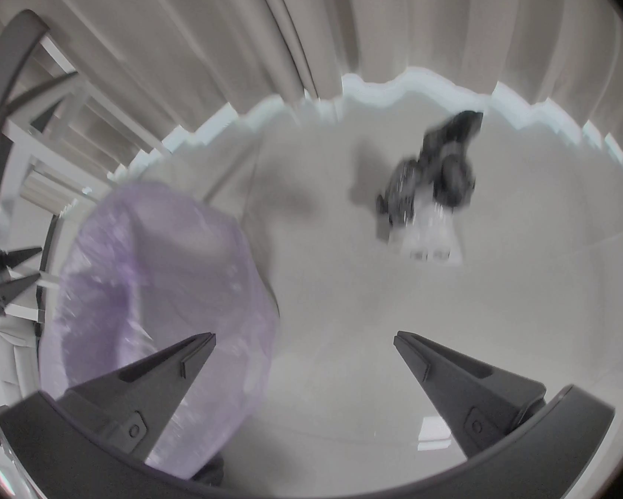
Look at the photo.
Point (286, 120) appears at a camera distance of 43 cm.
Point (305, 78) appears at a camera distance of 32 cm.
Point (436, 244) appears at a camera distance of 22 cm.
Point (319, 265) appears at a camera distance of 31 cm.
Point (269, 270) appears at a camera distance of 32 cm.
Point (463, 137) appears at a camera distance of 12 cm.
